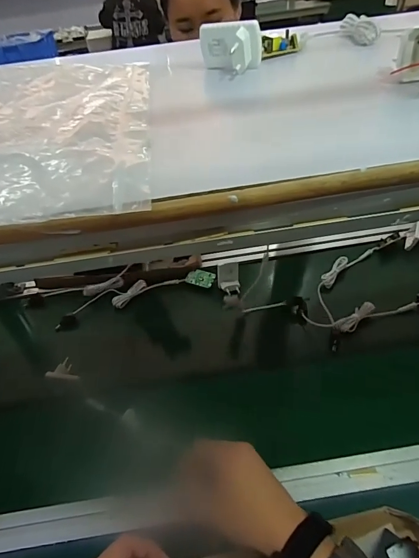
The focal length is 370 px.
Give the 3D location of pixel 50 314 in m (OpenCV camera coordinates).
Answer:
(-0.350, 0.078, 0.810)

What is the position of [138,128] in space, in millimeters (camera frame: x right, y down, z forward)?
(-53, -112, 276)

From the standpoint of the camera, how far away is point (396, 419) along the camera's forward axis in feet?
2.17

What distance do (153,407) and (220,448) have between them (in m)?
0.36

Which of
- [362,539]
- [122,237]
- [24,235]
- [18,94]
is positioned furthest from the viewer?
[362,539]

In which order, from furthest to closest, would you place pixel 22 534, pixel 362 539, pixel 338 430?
pixel 338 430 → pixel 22 534 → pixel 362 539

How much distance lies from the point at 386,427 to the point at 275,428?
0.20m

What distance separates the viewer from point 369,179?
0.21 m

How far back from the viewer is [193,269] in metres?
0.74

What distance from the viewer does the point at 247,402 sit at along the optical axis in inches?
29.98

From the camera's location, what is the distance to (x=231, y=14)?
0.80m

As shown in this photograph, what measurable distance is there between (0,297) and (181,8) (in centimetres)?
70.0

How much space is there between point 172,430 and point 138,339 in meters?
0.19

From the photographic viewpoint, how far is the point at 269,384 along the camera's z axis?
76.6cm

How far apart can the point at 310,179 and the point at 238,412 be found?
63.8 centimetres

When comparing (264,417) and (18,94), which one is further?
(264,417)

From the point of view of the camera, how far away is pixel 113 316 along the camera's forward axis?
723 millimetres

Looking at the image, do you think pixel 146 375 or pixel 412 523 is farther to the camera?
pixel 146 375

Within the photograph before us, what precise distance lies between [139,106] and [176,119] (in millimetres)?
38

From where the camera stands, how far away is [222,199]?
0.21 meters

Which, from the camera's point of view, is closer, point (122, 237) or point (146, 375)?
point (122, 237)

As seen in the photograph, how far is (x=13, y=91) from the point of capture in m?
0.37

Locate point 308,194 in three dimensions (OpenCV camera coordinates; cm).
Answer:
(5.6, -4.8, 21.2)
